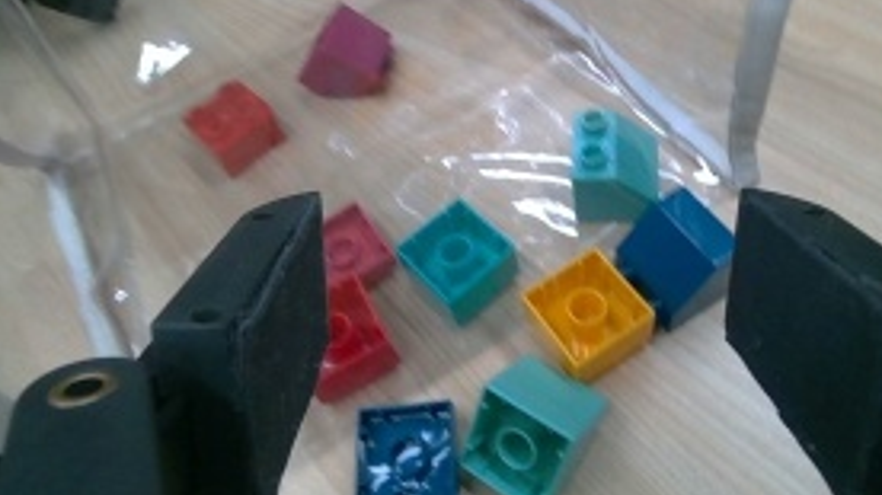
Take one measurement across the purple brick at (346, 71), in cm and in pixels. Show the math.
Actual span ≈ 4.0 cm
Endpoints: (333, 98), (372, 21)
Span in pixels = √((372 − 333)² + (98 − 21)²) = 86 px
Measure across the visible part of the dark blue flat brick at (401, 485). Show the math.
Actual span ≈ 3.2 cm
Endpoints: (356, 485), (458, 485)
Span in pixels = 458 − 356 = 102 px
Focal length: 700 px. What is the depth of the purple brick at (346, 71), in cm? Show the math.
Depth = focal length × actual span / span in pixels = 700 × 4.0 / 86 = 32.6 cm
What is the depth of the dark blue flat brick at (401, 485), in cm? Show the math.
Depth = focal length × actual span / span in pixels = 700 × 3.2 / 102 = 22.0 cm
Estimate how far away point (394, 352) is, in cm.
24.0
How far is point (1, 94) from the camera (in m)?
0.374
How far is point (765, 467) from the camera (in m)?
0.212
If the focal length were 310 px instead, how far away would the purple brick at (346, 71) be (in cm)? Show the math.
Depth = focal length × actual span / span in pixels = 310 × 4.0 / 86 = 14.4 cm
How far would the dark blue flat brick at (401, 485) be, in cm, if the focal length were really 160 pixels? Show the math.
Depth = focal length × actual span / span in pixels = 160 × 3.2 / 102 = 5.0 cm
